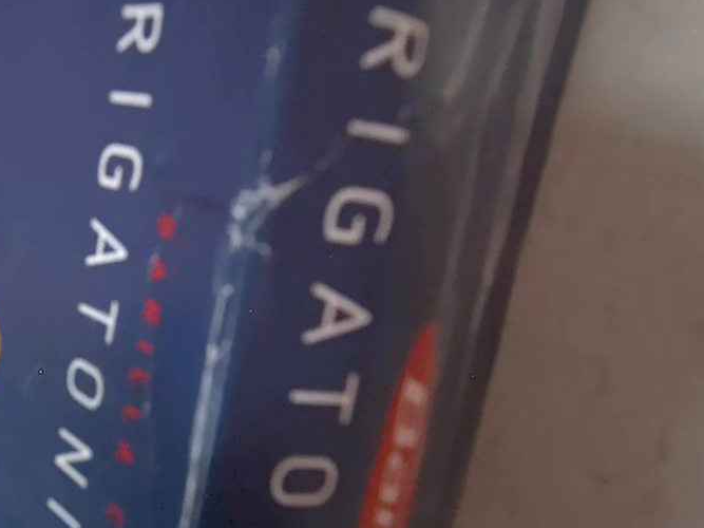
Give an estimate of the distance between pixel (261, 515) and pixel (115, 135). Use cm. about 3.7 cm
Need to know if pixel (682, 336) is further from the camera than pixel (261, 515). yes
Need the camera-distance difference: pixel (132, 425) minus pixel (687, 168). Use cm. about -4.7 cm
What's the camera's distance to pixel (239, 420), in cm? about 6.2 cm
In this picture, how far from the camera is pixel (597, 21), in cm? about 11.7 cm
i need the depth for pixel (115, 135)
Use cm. about 6.6 cm
